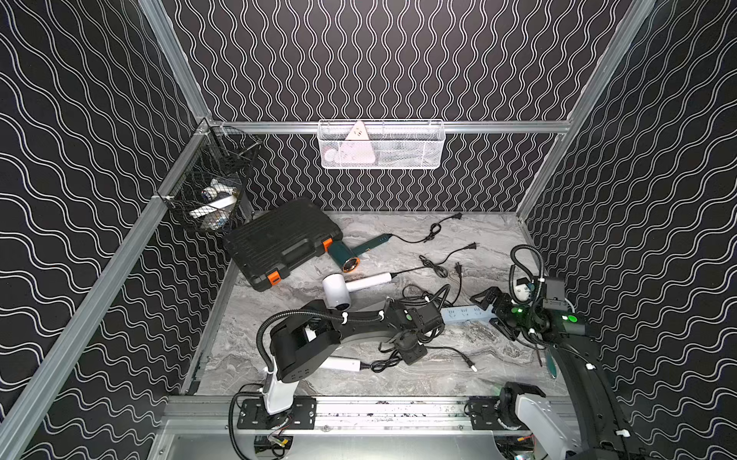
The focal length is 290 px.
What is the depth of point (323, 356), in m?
0.474
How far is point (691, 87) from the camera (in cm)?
59.0
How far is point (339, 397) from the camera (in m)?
0.796
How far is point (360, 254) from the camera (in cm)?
108.1
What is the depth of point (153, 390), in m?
0.721
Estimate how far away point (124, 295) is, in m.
0.636
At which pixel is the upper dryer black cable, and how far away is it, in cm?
(438, 268), 103.7 cm
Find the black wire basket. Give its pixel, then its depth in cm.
(204, 192), 85.4 cm
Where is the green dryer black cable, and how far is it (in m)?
(435, 228), 1.174 m
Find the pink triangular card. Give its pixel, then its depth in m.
(357, 148), 0.874 m
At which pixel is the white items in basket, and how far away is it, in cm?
(220, 199), 77.5 cm
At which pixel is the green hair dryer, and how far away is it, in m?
(347, 258), 0.994 m
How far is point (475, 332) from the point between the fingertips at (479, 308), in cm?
14.4
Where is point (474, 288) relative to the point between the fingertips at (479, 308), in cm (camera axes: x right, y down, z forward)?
6.1, -2.3, 20.2
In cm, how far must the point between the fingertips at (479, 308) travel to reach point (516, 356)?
21.4
